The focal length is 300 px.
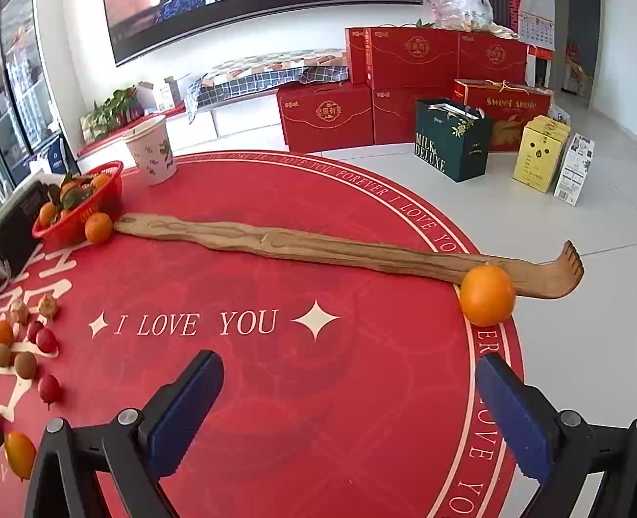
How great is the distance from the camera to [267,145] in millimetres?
1492

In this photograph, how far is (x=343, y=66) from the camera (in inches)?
51.23

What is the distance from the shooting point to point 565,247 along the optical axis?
0.160m

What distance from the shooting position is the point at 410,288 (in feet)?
0.636

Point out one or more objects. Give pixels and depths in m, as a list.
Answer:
- orange (487, 296): 0.147 m
- long wooden scratcher (345, 250): 0.217 m

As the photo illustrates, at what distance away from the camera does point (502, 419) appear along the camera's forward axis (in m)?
0.076

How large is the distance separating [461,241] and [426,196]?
0.861m

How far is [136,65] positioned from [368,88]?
1.503 metres

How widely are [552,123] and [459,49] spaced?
20.35 inches

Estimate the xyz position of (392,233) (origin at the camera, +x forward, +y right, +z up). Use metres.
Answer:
(0.237, 0.059, 0.021)

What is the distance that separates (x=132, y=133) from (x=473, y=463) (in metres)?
0.515

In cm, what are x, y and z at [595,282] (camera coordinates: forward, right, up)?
(62.2, 82.6, -6.4)

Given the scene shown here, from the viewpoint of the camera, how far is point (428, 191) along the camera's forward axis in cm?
103.2

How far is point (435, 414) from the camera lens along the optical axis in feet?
0.434

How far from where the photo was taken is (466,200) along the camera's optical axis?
3.193 ft

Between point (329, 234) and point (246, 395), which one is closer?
point (246, 395)

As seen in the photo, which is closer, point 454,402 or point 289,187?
point 454,402
